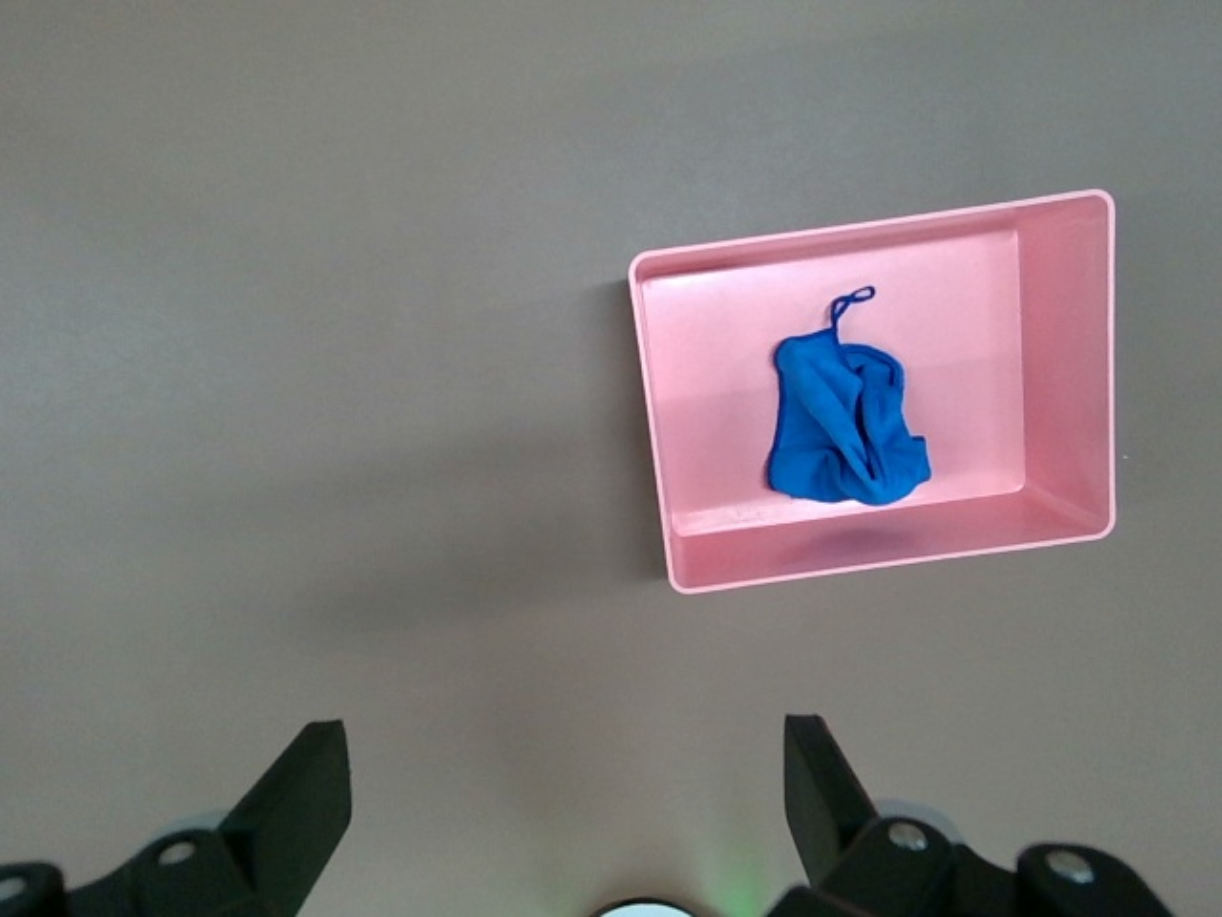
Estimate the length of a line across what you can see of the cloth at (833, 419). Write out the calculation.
True size ≈ 13.3 cm
Opposite edges: (808, 334), (858, 499)
Apparent size = √((858 − 808)² + (499 − 334)²) = 172 px
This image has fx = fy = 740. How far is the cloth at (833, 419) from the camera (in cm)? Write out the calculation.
Distance from the camera = focal length × true size / apparent size = 740 × 13.3 / 172 = 57.2 cm
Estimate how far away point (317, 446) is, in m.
0.611
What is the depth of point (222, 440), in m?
0.611
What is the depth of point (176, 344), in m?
0.594
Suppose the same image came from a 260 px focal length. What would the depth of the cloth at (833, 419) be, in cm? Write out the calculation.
Distance from the camera = focal length × true size / apparent size = 260 × 13.3 / 172 = 20.1 cm
